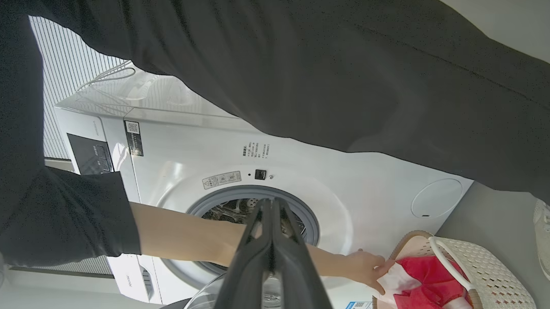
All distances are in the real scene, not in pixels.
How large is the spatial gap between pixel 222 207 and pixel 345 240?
1.012 feet

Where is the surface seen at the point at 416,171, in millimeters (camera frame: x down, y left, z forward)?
(34, -278, 506)

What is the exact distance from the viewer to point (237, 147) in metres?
0.463

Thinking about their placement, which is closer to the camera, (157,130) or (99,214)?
(99,214)

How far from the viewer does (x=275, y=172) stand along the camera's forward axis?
49.2 cm

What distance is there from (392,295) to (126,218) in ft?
1.938

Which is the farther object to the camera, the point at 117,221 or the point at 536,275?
the point at 536,275

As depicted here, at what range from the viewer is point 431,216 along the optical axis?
0.560m

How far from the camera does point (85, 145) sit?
0.450 meters

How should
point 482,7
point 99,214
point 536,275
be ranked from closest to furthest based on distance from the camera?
1. point 99,214
2. point 536,275
3. point 482,7

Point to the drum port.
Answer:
(243, 211)

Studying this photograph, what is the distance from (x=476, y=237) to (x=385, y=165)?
0.274m

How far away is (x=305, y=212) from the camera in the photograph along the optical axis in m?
0.560

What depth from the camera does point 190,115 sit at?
48.4 cm

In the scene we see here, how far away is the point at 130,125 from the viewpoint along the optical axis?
43.6cm

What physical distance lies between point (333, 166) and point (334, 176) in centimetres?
2.4

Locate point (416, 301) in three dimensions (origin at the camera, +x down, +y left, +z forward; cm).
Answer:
(30.4, -29.5, 49.5)

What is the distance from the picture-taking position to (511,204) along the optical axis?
1.558ft
